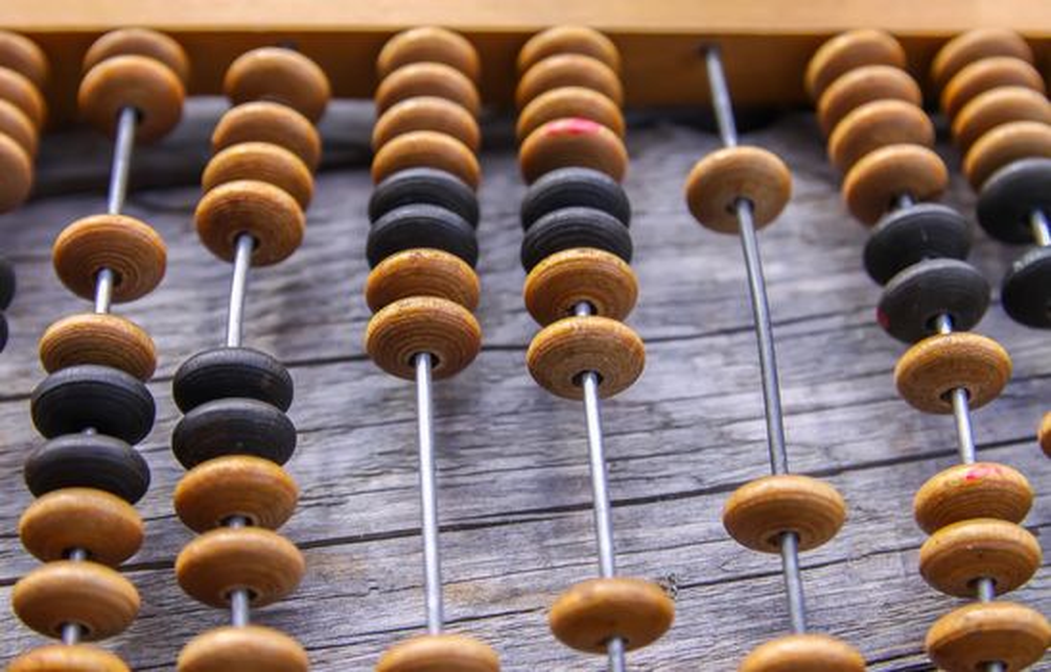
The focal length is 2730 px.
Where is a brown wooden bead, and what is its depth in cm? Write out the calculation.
Position in the image: (238, 567)
Opposite edges: (175, 569), (305, 565)
Apparent size = sqrt((305 - 175)**2 + (569 - 565)**2) = 130 px
Real size ~ 2.7 cm
Distance = focal length * real size / apparent size = 2730 * 2.7 / 130 = 56.7 cm
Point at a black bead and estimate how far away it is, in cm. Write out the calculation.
Position in the image: (87, 467)
Opposite edges: (25, 463), (148, 469)
Apparent size = sqrt((148 - 25)**2 + (469 - 463)**2) = 123 px
Real size ~ 2.6 cm
Distance = focal length * real size / apparent size = 2730 * 2.6 / 123 = 57.7 cm
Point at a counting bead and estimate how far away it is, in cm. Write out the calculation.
Position in the image: (610, 613)
Opposite edges: (549, 619), (674, 609)
Apparent size = sqrt((674 - 549)**2 + (619 - 609)**2) = 125 px
Real size ~ 2.5 cm
Distance = focal length * real size / apparent size = 2730 * 2.5 / 125 = 54.6 cm
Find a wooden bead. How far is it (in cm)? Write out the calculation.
Position in the image: (75, 600)
Opposite edges: (12, 594), (137, 603)
Apparent size = sqrt((137 - 12)**2 + (603 - 594)**2) = 125 px
Real size ~ 2.5 cm
Distance = focal length * real size / apparent size = 2730 * 2.5 / 125 = 54.6 cm
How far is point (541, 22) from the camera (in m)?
0.722
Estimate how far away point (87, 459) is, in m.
0.581
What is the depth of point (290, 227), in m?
0.648
